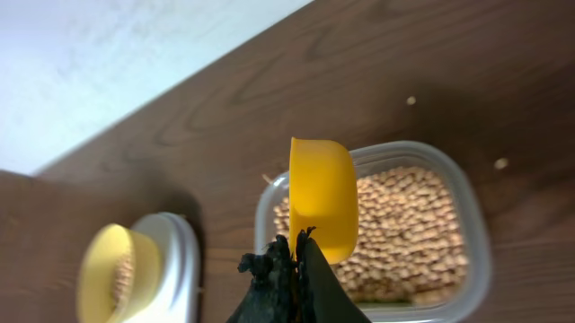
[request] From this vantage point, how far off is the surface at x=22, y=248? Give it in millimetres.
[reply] 778 millimetres.
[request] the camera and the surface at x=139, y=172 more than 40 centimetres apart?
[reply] Yep.
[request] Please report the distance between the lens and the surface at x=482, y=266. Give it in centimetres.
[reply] 15.4 centimetres.
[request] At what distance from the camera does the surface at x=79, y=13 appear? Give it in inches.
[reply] 16.3 inches.
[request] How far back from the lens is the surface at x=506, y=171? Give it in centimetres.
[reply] 22.2 centimetres.
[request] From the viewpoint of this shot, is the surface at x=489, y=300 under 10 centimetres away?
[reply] Nope.
